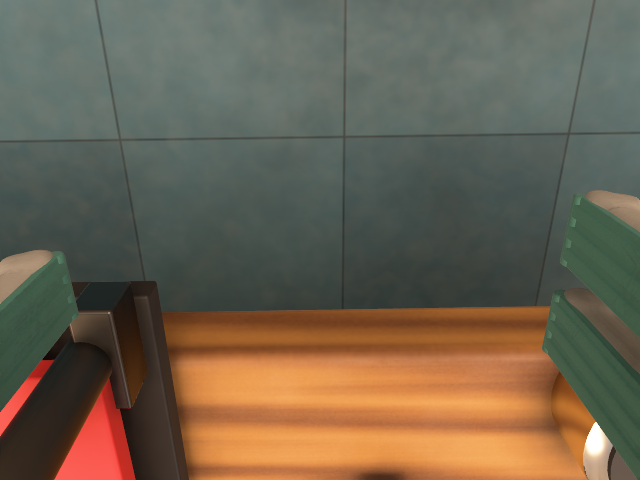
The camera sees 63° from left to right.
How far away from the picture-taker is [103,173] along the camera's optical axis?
1.07m

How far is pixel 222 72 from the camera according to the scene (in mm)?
987

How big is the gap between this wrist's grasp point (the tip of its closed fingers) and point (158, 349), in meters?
0.19

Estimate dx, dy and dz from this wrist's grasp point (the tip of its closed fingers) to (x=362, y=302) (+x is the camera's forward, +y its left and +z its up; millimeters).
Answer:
(1077, -100, -136)

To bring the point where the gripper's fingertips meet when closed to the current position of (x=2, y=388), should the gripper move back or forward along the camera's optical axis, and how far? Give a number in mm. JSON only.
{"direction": "back", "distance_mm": 30}

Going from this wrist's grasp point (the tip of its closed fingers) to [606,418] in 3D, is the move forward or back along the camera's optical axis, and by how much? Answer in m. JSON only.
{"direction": "back", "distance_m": 0.021}

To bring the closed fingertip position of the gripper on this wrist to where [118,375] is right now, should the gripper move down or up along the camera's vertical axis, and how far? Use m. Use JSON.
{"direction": "down", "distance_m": 0.058}

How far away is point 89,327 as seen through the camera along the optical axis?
0.24 meters

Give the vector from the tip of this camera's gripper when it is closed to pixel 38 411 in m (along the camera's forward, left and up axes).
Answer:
(0.077, 0.111, -0.059)

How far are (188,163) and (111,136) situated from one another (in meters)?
0.16

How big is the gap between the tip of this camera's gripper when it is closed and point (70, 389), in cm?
15.0

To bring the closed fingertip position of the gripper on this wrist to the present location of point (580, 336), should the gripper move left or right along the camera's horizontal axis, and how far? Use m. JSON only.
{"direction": "right", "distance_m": 0.061}

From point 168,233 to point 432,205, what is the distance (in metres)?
0.57

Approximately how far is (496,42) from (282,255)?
60.6 cm

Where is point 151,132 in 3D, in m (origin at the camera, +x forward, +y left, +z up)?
(1.033, 0.335, 0.214)

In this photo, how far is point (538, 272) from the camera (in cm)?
117.9

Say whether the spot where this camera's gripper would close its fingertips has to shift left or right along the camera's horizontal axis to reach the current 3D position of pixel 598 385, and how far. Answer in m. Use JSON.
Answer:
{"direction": "right", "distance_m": 0.061}

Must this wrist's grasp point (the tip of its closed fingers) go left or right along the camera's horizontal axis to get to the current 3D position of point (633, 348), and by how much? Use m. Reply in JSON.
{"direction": "right", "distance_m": 0.066}

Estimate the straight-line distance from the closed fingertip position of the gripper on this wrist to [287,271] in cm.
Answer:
104.4

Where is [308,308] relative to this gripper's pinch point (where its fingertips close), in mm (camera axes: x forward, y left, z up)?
(1082, 26, -150)
